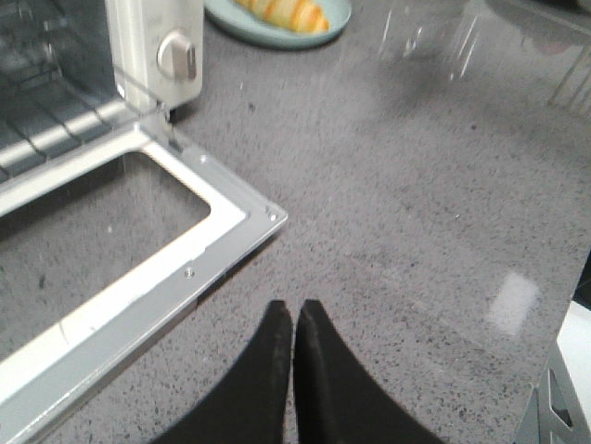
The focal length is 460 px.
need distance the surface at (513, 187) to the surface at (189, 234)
roughly 31 cm

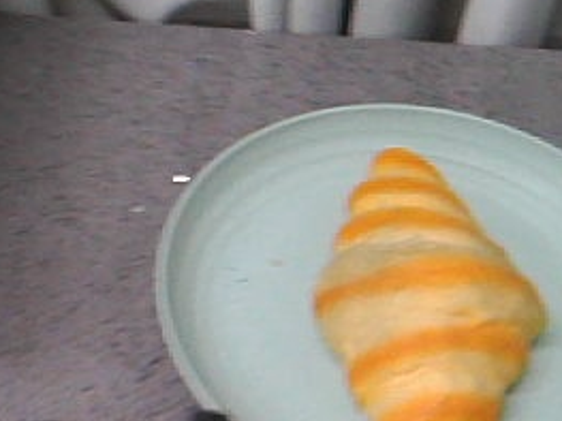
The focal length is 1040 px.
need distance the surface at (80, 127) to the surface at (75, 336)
roughly 12 cm

